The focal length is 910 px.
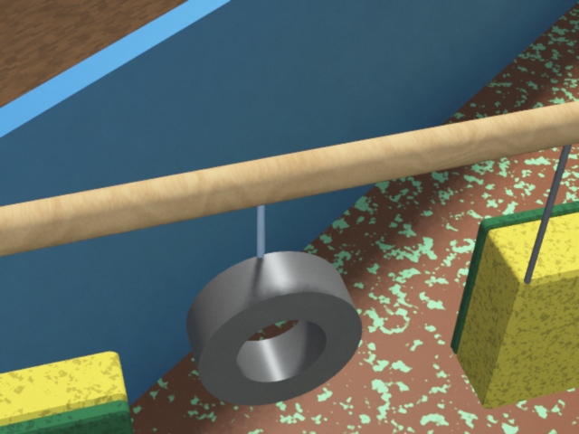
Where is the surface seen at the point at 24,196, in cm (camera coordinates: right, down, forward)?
(-14.7, -1.1, 50.9)

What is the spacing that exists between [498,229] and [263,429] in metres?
0.369

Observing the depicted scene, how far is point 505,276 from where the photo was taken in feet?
1.225

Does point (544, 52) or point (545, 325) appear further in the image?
point (544, 52)

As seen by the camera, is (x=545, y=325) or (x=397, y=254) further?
(x=397, y=254)

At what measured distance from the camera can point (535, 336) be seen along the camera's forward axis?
388 millimetres

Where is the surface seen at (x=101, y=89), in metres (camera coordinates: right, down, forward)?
(-0.107, -0.073, 0.520)

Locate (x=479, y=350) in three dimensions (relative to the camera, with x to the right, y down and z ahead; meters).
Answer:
(0.086, 0.060, 0.411)

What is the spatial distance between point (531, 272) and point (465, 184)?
1.846ft

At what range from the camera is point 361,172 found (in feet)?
0.929

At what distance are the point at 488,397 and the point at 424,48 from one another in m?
0.505

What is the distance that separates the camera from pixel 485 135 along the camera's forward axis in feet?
0.961

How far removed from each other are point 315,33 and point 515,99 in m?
0.407

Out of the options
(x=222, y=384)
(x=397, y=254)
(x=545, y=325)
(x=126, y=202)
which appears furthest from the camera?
(x=397, y=254)

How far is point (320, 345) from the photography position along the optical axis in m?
0.320

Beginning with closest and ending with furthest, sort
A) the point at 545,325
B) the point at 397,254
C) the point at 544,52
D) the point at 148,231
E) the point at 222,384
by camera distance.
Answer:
the point at 222,384, the point at 545,325, the point at 148,231, the point at 397,254, the point at 544,52

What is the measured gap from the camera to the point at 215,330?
29.4 cm

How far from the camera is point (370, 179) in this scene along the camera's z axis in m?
0.286

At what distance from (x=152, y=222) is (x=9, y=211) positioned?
41mm

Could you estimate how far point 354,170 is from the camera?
28.2cm

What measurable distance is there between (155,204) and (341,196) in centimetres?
59.4

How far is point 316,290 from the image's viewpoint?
0.296 m

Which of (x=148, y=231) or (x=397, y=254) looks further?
(x=397, y=254)
